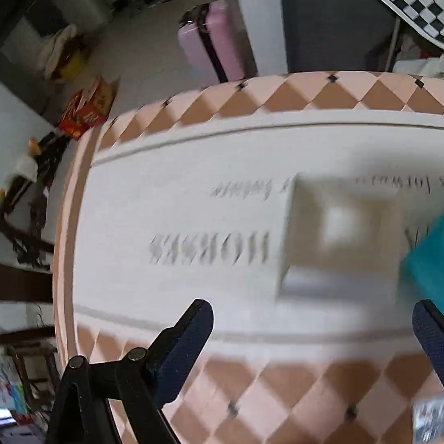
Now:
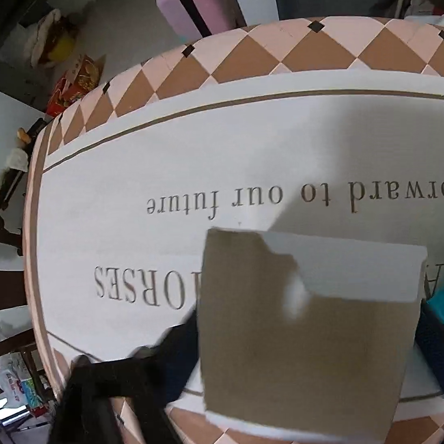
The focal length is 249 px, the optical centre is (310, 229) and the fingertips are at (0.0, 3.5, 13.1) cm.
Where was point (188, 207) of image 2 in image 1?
[246, 193]
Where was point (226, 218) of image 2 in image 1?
[274, 200]
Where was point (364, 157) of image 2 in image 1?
[364, 163]
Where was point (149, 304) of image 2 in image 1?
[204, 264]
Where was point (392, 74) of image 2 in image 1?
[382, 111]
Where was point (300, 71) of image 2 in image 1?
[322, 109]
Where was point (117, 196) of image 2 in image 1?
[181, 184]
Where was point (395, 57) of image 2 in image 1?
[384, 100]
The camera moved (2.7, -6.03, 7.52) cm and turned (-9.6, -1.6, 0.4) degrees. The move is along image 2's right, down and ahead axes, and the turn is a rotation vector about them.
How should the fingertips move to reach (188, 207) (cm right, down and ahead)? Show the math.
Same point in image 1: (246, 193)
Lens distortion: too large to triangulate
Estimated depth ≈ 15.4 cm
Right of the camera ≈ -8.3 cm
Down from the camera ≈ -1.5 cm
Offset = (right, down, depth) − fingertips = (-8.3, -1.5, 15.4) − (0.0, 3.5, 13.1) = (-8.3, -5.0, 2.3) cm
Between the fingers? no
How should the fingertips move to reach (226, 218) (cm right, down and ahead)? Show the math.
Same point in image 1: (274, 200)
Lens distortion: small
Corrected for the turn = (274, 200) rotated by (9.6, 1.6, -0.4) degrees = (280, 157)
Parallax in y = 157 − 218 = -61 px
Pixels from centre = 157 − 229 = -72 px
Depth = (focal length × move down − pixels from centre × move ahead) ÷ parallax = (249 × (-6.03) − (-72) × 7.52) ÷ (-61) = (-1501.47 − (-541.44)) ÷ (-61) = -960.03 ÷ (-61) = 15.7 cm
Right of the camera ≈ -5.6 cm
Down from the camera ≈ -0.7 cm
Offset = (right, down, depth) − fingertips = (-5.6, -0.7, 15.7) − (0.0, 3.5, 13.1) = (-5.6, -4.2, 2.6) cm
Between the fingers? no
